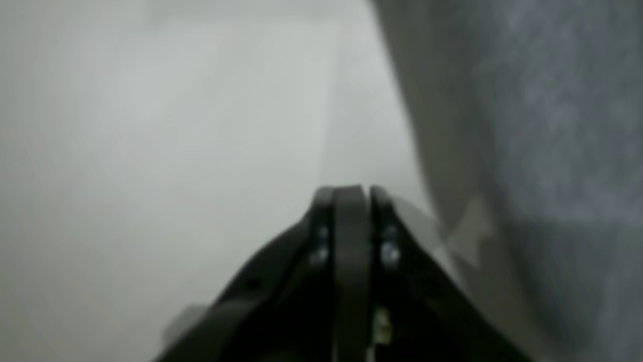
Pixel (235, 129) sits 0.122 metres from the camera.
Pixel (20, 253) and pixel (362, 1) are 0.114 metres apart.
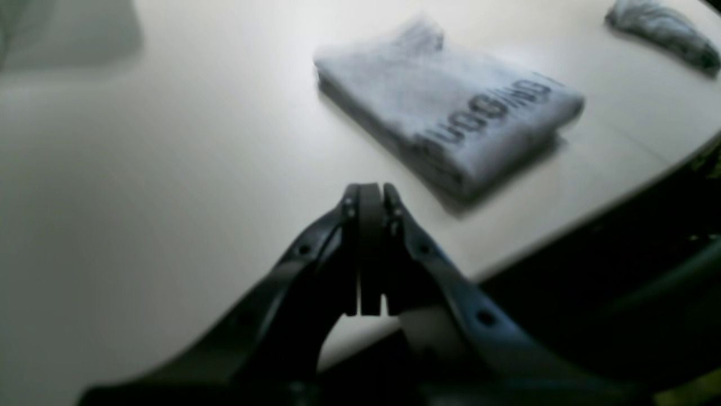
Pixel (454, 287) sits 0.070 metres from the camera.
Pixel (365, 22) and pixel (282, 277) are 0.440 metres apart.
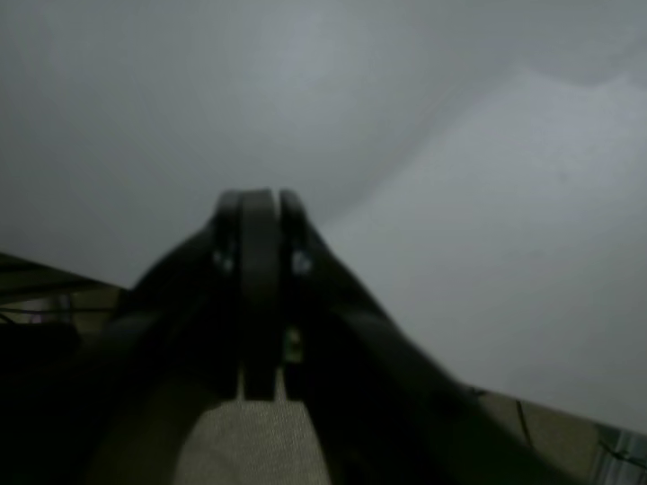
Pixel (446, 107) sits 0.187 metres from the camera.
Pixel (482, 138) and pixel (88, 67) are 0.178 metres apart.
